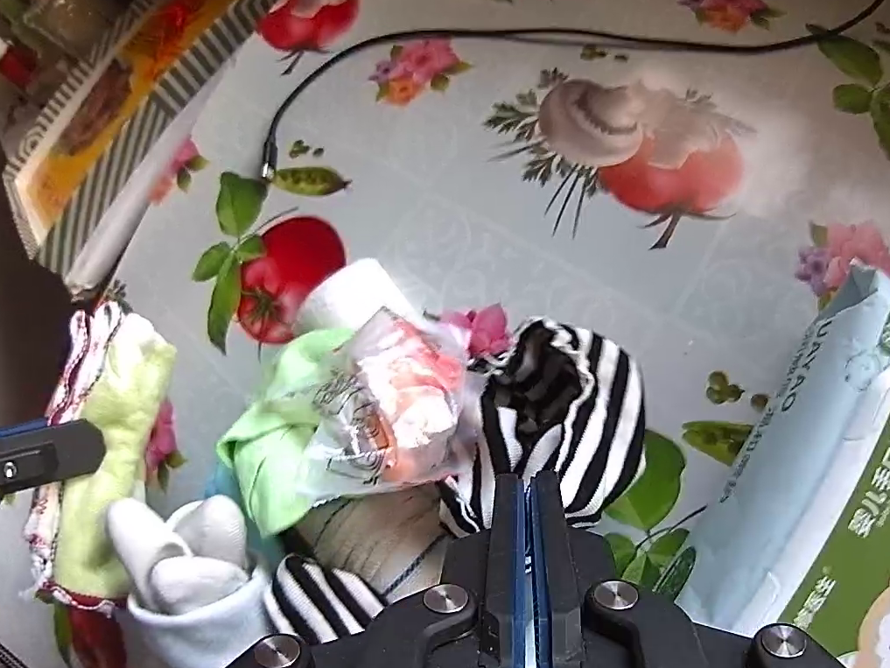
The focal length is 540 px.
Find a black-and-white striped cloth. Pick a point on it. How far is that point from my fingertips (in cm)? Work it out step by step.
Where the fingertips would meet: pixel (522, 497), depth ≈ 12.9 cm
Black-and-white striped cloth: pixel (564, 404), depth ≈ 14.1 cm
Forward = object depth − fingertip depth = 14.1 − 12.9 = 1.2 cm
Right of the fingertips ≈ 1.1 cm
Down from the fingertips ≈ -2.2 cm
Total distance = √(forward² + right² + down²) = √(1.2² + 1.1² + (-2.2)²) = 2.7 cm
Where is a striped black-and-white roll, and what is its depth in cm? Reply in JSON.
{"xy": [317, 605], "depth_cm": 13.5}
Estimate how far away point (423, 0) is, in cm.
28.0
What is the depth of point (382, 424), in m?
0.15
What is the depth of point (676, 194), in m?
0.22
